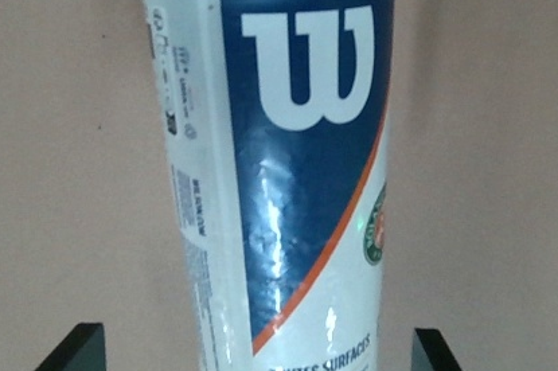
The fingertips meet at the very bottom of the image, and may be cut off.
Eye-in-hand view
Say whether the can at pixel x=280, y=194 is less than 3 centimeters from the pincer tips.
No
